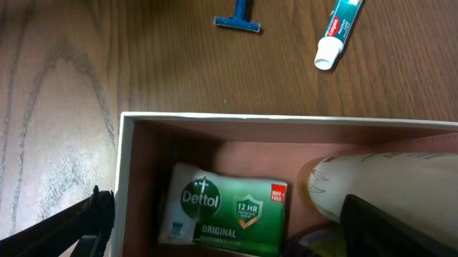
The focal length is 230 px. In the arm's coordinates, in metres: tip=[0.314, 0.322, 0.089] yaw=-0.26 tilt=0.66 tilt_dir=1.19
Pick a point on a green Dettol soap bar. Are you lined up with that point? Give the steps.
Green Dettol soap bar: at (225, 213)
Spot straight below the gripper: (217, 198)
Gap right in the image ≈ 0.006 m
Gap up in the image ≈ -0.011 m
Image right, in the arm's axes = (cos(yaw), sin(yaw)) = (cos(-0.26), sin(-0.26)) = (0.966, -0.257)
Image up, in the arm's axes = (-sin(yaw), cos(yaw)) = (0.257, 0.966)
Move = gap right × image right + gap up × image up = 0.006 × (0.966, -0.257) + (-0.011) × (0.257, 0.966) = (0.003, -0.012) m
Target = tip + move = (0.314, 0.322) + (0.003, -0.012) = (0.317, 0.310) m
Distance to move = √(0.003² + (-0.012)²) = 0.012 m
Lined up (within 0.02 m)? 0.012 < 0.02, so yes
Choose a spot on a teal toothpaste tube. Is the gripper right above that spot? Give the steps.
Teal toothpaste tube: at (331, 43)
Spot straight below the gripper: (217, 198)
Gap right in the image ≈ 0.099 m
Gap up in the image ≈ 0.130 m
Image right, in the arm's axes = (cos(yaw), sin(yaw)) = (cos(-0.26), sin(-0.26)) = (0.966, -0.257)
Image up, in the arm's axes = (-sin(yaw), cos(yaw)) = (0.257, 0.966)
Move = gap right × image right + gap up × image up = 0.099 × (0.966, -0.257) + 0.130 × (0.257, 0.966) = (0.129, 0.100) m
Target = tip + move = (0.314, 0.322) + (0.129, 0.100) = (0.443, 0.422) m
Distance to move = √(0.129² + 0.100²) = 0.163 m
Lined up (within 0.02 m)? 0.163 ≥ 0.02, so no
